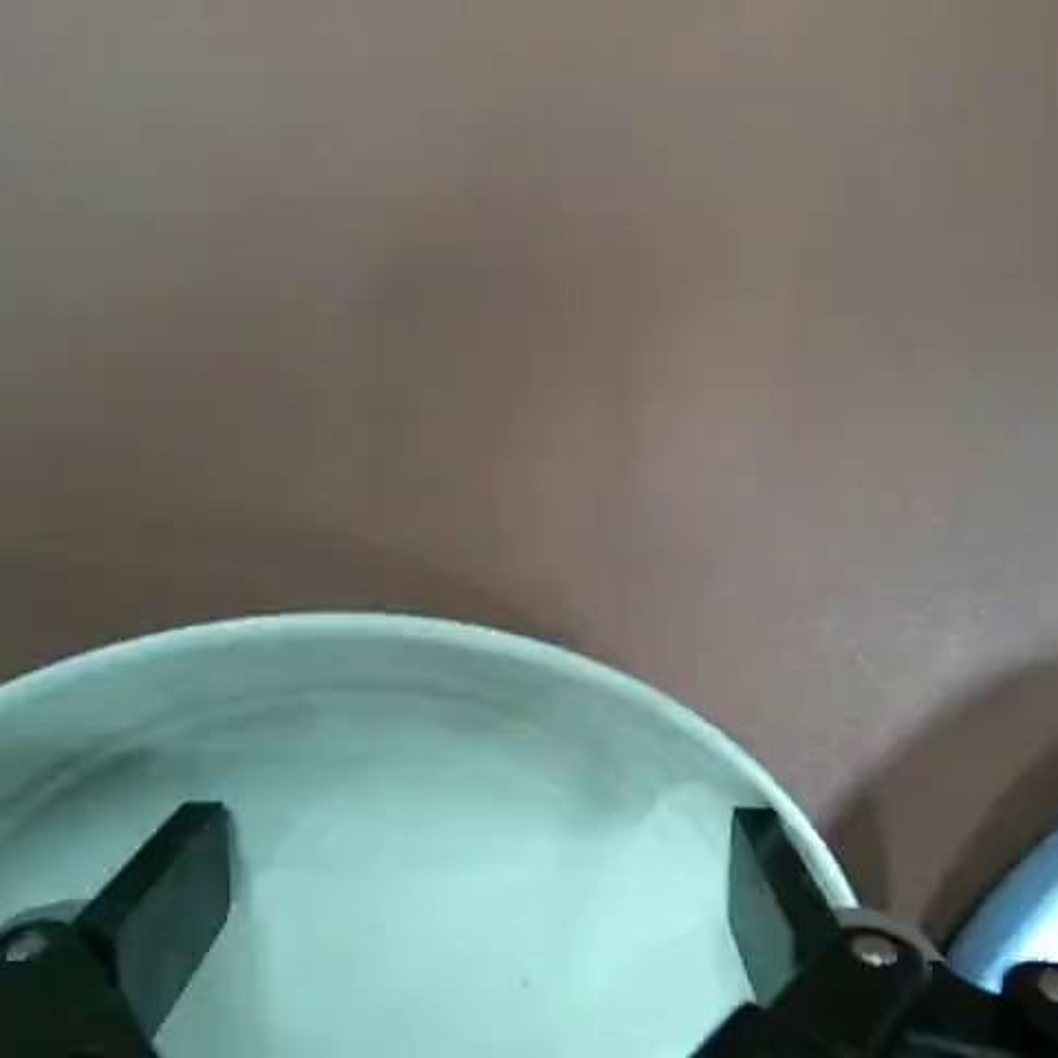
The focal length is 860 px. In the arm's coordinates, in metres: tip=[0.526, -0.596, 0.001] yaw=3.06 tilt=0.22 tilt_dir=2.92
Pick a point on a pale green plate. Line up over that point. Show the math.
Pale green plate: at (373, 794)
Where the gripper would land: (485, 818)
Gap right in the picture ≈ -0.020 m
Gap up in the picture ≈ 0.009 m
Picture right, in the arm's axes = (cos(yaw), sin(yaw)) = (cos(3.06), sin(3.06)) = (-0.997, 0.082)
Picture up, in the arm's axes = (-sin(yaw), cos(yaw)) = (-0.082, -0.997)
Move = gap right × picture right + gap up × picture up = -0.020 × (-0.997, 0.082) + 0.009 × (-0.082, -0.997) = (0.019, -0.011) m
Goal = tip + move = (0.526, -0.596) + (0.019, -0.011) = (0.545, -0.607) m
Length of the move = √(0.019² + (-0.011)²) = 0.022 m
Lined up to begin with (within 0.02 m)? 0.022 ≥ 0.02, so no
